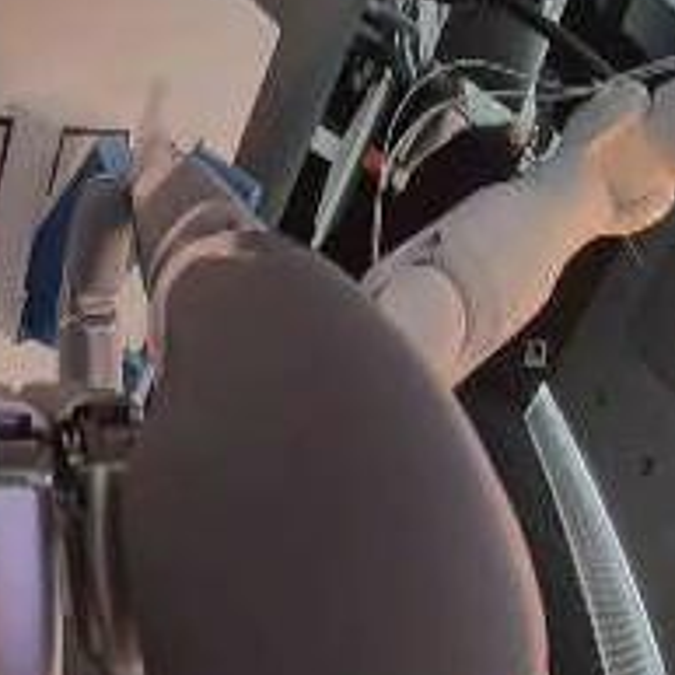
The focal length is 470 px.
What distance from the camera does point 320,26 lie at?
450 mm

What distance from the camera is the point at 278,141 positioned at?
477 millimetres

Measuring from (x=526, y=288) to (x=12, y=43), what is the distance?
436 millimetres

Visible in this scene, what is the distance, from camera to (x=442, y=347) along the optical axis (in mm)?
416

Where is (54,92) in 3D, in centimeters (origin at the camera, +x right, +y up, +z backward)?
(-9.0, 6.8, -12.8)

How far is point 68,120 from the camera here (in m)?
0.14

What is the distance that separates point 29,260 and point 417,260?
0.36 metres

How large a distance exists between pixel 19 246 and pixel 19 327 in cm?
2.7

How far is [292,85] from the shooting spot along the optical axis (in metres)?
0.44

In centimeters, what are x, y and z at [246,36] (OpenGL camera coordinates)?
(-4.9, 15.4, -27.5)

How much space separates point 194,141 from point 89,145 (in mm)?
137

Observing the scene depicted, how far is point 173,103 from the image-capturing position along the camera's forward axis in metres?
0.21

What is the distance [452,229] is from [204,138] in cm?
25.4

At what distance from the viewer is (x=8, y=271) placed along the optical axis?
12.3 centimetres

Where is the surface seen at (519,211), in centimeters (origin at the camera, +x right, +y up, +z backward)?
(18.1, 9.4, -45.6)

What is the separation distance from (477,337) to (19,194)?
1.288ft

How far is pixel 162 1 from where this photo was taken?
16.8cm

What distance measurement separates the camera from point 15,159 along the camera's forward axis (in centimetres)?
10.8
